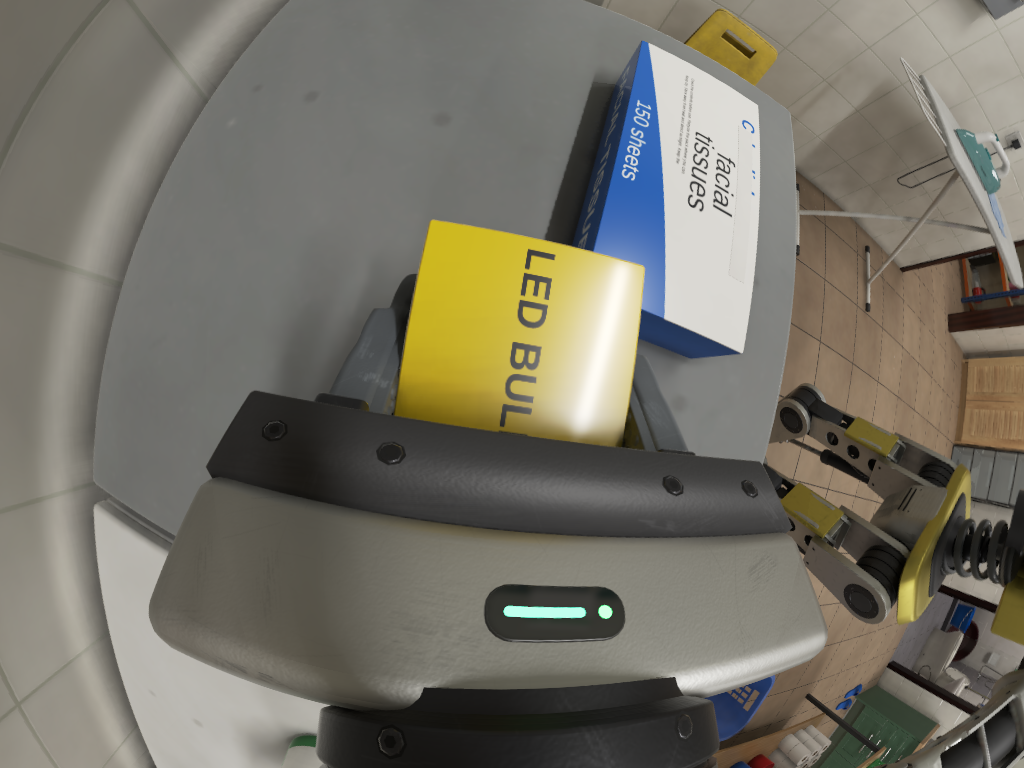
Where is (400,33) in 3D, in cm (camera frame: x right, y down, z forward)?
(-9.8, -30.7, 23.3)

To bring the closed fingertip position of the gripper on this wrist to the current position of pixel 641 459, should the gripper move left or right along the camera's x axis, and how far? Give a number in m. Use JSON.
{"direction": "right", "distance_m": 0.026}

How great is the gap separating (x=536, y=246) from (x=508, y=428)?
0.159 ft

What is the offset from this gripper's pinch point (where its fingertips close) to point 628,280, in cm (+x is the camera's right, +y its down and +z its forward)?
(3.4, -0.1, -4.7)

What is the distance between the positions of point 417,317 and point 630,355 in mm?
58

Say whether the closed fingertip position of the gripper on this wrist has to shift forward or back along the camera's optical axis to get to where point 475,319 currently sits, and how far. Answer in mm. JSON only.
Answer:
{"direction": "back", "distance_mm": 53}

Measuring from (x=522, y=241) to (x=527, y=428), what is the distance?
0.049 m

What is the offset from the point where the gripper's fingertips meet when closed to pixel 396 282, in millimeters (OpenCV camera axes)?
(-73, -37, 87)

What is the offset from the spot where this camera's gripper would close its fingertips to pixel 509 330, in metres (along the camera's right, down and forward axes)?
(0.000, 0.014, -0.052)

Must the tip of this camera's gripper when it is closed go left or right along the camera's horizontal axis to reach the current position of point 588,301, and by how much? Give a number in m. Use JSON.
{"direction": "right", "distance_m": 0.021}

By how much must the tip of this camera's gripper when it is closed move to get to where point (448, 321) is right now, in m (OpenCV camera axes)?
(-0.015, 0.012, -0.054)

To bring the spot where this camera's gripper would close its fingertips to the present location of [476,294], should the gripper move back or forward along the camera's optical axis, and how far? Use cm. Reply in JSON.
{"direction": "back", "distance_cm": 5.3}

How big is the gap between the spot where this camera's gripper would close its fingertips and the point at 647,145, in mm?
154

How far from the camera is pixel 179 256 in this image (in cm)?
21.1

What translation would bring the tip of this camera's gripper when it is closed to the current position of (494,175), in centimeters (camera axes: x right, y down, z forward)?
(-1.1, -11.8, 9.6)

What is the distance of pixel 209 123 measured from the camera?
8.25 inches

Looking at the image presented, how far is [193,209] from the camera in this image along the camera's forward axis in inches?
8.32

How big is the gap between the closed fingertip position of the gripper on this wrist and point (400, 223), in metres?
0.138

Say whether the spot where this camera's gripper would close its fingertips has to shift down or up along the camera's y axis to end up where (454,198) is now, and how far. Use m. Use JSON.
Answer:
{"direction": "up", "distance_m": 0.098}

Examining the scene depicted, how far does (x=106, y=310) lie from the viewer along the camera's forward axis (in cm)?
21.0
